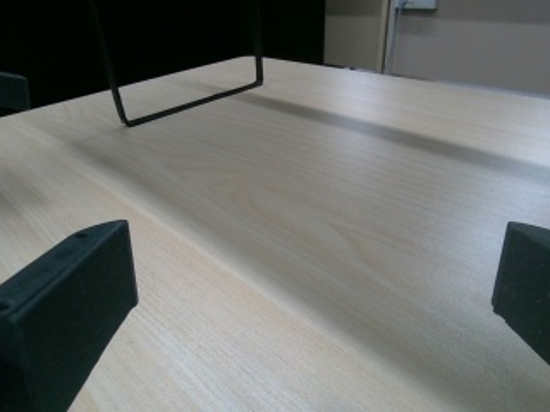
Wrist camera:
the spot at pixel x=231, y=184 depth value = 12 inches
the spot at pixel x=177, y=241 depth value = 10 inches
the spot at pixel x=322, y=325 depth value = 7 inches
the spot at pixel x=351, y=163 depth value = 13 inches
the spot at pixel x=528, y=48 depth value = 50 inches
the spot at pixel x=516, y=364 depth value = 7 inches
